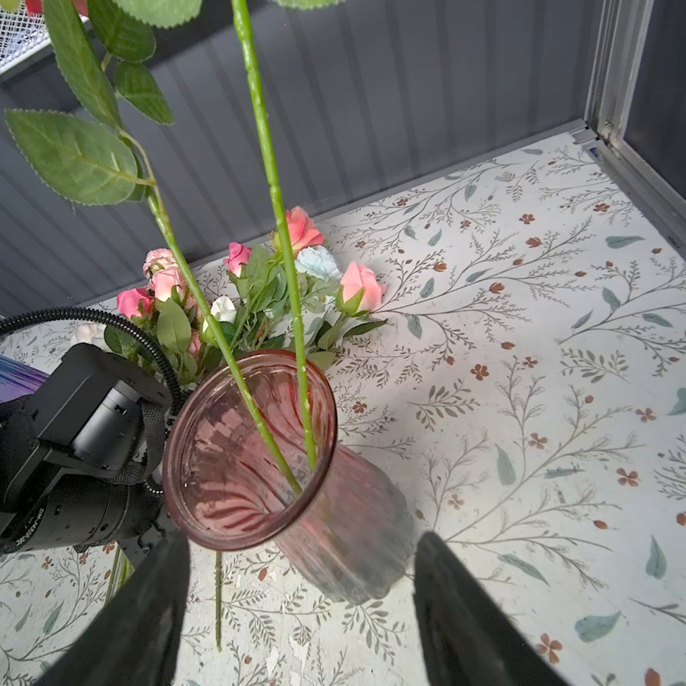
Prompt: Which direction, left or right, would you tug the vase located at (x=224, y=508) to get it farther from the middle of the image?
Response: Left

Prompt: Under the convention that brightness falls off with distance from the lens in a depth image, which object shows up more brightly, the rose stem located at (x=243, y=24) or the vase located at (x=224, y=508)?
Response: The rose stem

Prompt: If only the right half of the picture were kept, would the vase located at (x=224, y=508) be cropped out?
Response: Yes

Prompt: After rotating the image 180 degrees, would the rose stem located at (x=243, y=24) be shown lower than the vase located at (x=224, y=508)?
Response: Yes

